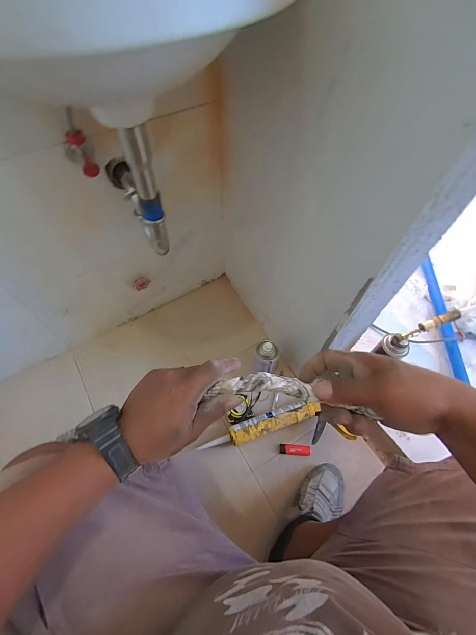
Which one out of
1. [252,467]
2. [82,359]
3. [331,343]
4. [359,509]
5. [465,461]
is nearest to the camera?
[465,461]

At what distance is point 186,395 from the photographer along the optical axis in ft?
0.94

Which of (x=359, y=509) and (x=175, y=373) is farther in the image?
(x=359, y=509)

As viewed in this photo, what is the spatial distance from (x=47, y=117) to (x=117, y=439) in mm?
583

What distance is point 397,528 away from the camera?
41.6 centimetres

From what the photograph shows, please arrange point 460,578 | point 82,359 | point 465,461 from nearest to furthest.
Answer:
point 465,461 < point 460,578 < point 82,359

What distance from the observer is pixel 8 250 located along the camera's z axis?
620 millimetres

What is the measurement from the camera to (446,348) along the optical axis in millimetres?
871

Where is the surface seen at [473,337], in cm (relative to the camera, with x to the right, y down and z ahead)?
(72.3, 6.0, 90.2)

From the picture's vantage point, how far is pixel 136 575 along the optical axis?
32.5 cm

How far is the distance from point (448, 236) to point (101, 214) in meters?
1.68

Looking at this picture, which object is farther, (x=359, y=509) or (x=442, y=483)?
(x=359, y=509)

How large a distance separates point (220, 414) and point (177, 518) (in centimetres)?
19.5

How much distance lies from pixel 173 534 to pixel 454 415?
351 mm

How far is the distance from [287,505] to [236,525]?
0.13 metres

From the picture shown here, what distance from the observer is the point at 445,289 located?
101.7cm

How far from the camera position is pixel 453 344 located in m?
0.87

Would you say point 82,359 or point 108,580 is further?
point 82,359

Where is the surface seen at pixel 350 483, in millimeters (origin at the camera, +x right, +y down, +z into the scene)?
(279, 410, 727)

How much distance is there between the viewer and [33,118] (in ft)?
1.70

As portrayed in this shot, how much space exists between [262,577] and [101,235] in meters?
0.74

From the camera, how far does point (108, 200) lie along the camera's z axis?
70.2 cm

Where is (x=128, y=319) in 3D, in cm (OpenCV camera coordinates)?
(-36.1, 0.8, 96.7)
